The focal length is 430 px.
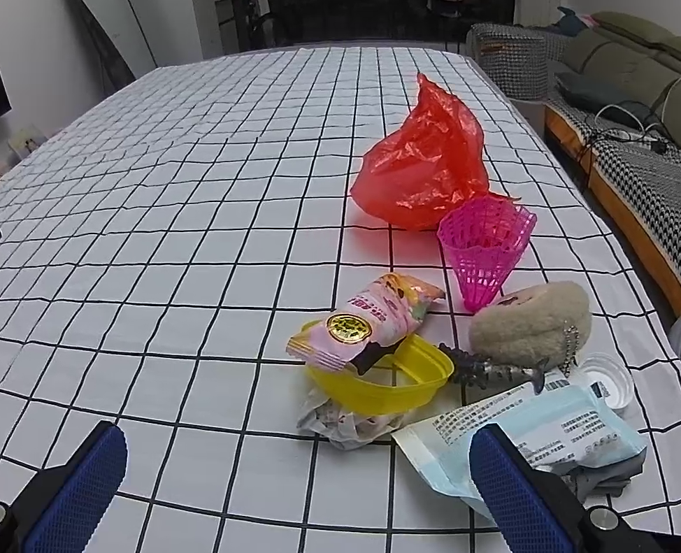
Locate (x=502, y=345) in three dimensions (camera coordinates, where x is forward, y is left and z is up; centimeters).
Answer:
(20.2, -8.1, -3.3)

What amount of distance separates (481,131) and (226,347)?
0.231 meters

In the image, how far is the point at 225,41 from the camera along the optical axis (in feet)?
8.462

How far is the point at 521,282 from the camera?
0.957ft

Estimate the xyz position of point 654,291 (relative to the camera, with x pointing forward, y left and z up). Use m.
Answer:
(0.927, -0.847, -0.024)

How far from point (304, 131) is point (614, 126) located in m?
1.425

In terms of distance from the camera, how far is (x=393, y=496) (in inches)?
7.15

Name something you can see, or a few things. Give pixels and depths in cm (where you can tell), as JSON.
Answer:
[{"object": "yellow bowl", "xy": [380, 377]}, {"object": "red plastic bag", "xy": [421, 167], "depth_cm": 27.8}, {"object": "beige fuzzy pouch", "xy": [533, 321], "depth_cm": 19.6}, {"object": "pale blue wipes pack", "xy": [530, 433], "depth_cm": 16.2}, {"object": "pink mesh cone", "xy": [486, 247]}, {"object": "checked tablecloth", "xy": [159, 202], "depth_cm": 40.4}]

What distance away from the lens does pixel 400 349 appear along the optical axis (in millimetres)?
236

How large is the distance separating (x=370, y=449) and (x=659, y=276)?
105.8 centimetres

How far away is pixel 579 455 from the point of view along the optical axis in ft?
0.500

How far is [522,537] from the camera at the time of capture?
7.5 centimetres

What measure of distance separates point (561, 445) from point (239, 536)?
0.149 metres

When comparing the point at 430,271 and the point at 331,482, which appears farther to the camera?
the point at 430,271

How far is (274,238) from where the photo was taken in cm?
34.2

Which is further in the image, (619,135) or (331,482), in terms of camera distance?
(619,135)

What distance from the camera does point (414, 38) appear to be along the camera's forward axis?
10.784ft

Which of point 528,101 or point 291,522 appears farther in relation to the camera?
point 528,101
